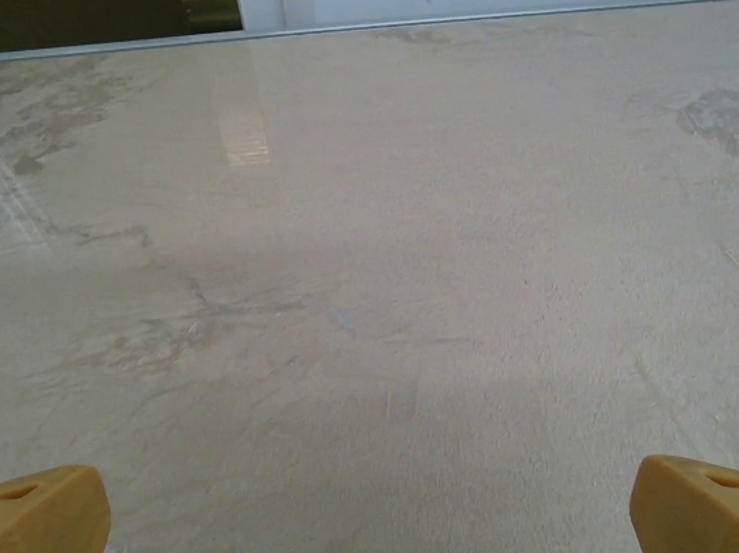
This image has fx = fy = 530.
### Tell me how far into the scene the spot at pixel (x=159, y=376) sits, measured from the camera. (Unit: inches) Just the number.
8

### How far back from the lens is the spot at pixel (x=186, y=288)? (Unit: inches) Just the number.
9

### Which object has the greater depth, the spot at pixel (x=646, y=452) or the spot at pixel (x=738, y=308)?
spot at pixel (x=738, y=308)

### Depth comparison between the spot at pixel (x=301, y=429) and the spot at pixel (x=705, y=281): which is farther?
spot at pixel (x=705, y=281)

